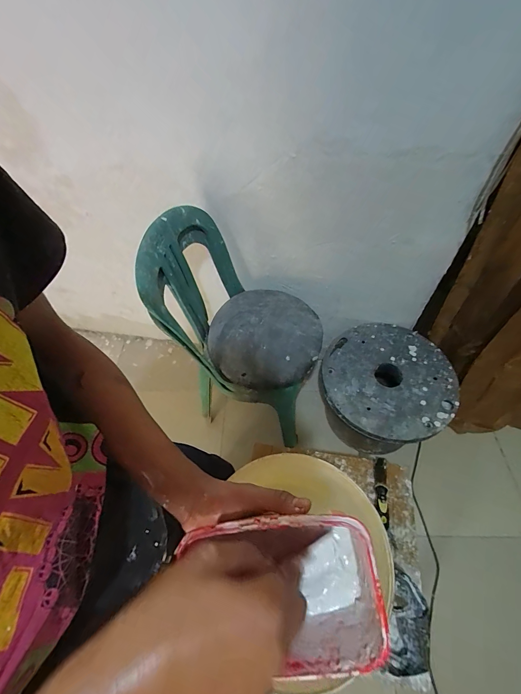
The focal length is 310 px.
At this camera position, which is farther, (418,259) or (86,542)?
(418,259)

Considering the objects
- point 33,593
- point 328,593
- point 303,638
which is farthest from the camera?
point 328,593

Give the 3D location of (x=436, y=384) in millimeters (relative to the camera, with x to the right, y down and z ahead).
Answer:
(661, 137, 1162)

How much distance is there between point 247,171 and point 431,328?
0.920 metres

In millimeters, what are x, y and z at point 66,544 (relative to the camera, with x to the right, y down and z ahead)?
(-162, 165, 269)

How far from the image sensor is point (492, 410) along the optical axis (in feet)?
4.040

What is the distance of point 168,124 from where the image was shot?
0.902m

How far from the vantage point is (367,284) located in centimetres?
121.4

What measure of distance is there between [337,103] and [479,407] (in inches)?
47.39

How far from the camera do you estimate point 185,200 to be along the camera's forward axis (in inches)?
43.28

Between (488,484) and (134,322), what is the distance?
72.82 inches

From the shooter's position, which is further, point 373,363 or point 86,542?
point 373,363

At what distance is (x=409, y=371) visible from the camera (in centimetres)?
120.5

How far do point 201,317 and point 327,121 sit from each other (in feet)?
2.186

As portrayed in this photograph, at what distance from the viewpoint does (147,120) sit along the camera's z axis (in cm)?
91.9

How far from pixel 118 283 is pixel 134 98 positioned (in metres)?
0.766

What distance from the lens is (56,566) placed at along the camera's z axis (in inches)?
10.03

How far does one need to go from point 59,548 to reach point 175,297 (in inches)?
29.64

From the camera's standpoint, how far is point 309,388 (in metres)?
1.553

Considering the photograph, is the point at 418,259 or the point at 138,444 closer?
the point at 138,444

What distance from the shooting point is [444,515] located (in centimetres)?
124.5

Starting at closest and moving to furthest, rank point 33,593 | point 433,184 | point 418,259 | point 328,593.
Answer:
point 33,593, point 328,593, point 433,184, point 418,259

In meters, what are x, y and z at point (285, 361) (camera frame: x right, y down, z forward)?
(0.079, 0.043, 0.971)
